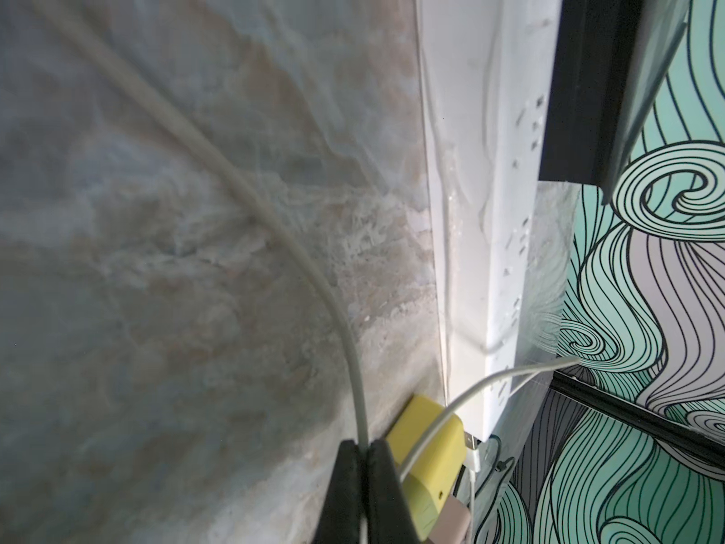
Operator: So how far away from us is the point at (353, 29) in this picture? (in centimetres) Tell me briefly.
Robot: The point at (353, 29) is at a depth of 7.7 cm.
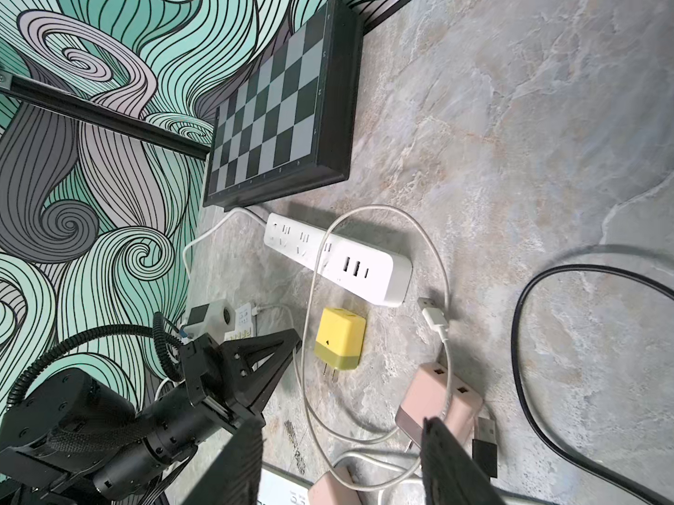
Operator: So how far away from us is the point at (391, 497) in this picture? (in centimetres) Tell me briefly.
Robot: The point at (391, 497) is at a depth of 24.2 cm.
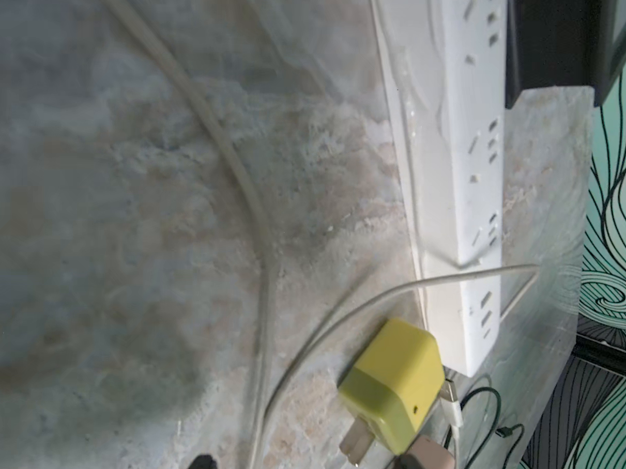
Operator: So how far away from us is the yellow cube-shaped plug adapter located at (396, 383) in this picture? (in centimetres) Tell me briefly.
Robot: The yellow cube-shaped plug adapter located at (396, 383) is at a depth of 14.6 cm.
